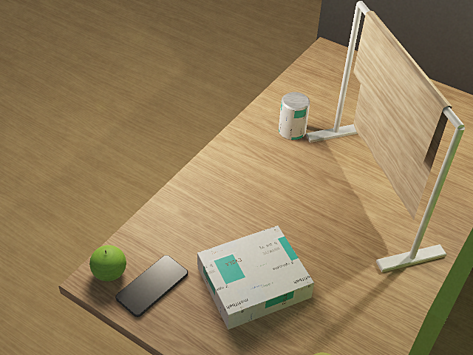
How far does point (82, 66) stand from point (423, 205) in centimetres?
191.2

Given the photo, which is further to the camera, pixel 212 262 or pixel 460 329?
pixel 460 329

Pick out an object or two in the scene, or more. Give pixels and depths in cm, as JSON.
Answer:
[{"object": "phone", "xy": [151, 285], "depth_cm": 134.3}]

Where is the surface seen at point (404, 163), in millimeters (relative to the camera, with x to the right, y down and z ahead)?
(370, -30, 1387)

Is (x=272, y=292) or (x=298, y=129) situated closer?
(x=272, y=292)

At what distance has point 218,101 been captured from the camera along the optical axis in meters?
2.779

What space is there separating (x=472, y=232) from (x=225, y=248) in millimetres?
679

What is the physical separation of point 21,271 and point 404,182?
135.2 centimetres

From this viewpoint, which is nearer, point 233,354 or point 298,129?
point 233,354

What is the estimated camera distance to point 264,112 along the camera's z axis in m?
1.762

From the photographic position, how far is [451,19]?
1.735m

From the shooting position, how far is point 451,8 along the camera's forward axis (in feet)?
5.635

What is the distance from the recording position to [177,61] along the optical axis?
117.31 inches

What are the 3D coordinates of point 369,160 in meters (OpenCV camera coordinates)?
(0.345, -0.045, 1.639)

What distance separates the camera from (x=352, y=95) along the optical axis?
1825mm

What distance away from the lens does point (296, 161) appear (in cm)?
162.8

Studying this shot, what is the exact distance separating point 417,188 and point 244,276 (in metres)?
0.418

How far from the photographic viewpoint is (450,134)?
171.8 centimetres
